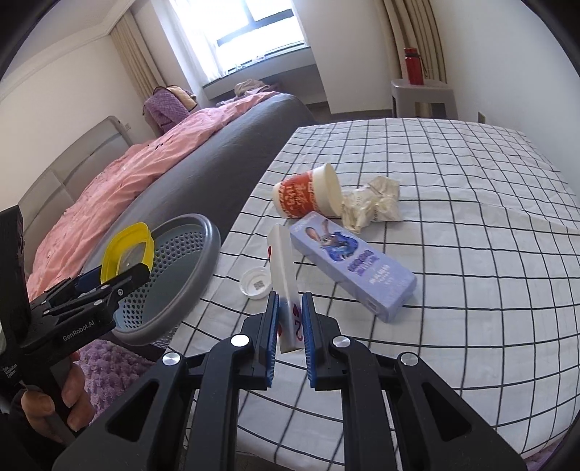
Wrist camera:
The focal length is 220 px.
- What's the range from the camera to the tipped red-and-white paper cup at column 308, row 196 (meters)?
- 0.267 meters.
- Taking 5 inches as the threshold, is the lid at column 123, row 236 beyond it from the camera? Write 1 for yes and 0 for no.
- 1
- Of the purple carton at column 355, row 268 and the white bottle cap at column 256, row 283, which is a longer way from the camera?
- The white bottle cap.
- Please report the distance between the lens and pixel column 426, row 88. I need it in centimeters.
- 62.6 centimeters.
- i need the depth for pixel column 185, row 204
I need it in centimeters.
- 54.0 centimeters.
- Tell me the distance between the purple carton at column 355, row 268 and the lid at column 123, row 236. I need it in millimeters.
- 243 millimeters.
